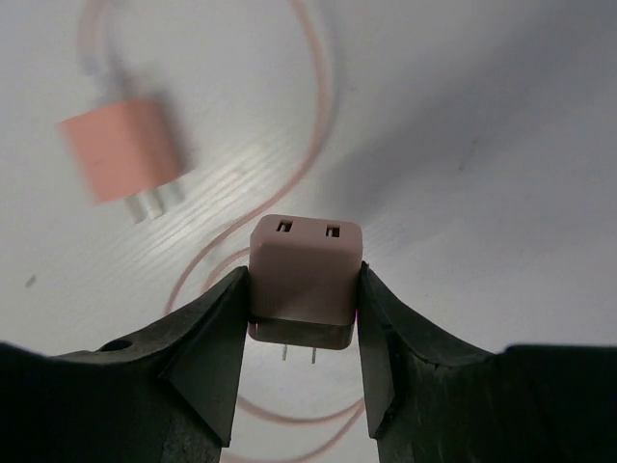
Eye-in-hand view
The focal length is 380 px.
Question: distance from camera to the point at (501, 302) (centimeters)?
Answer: 20.7

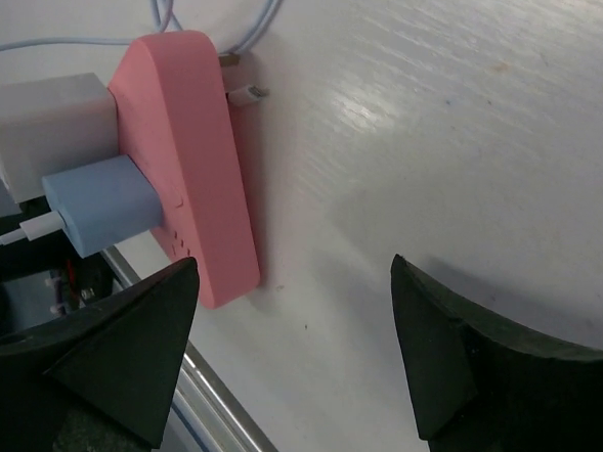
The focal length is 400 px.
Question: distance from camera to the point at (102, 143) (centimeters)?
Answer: 21.0

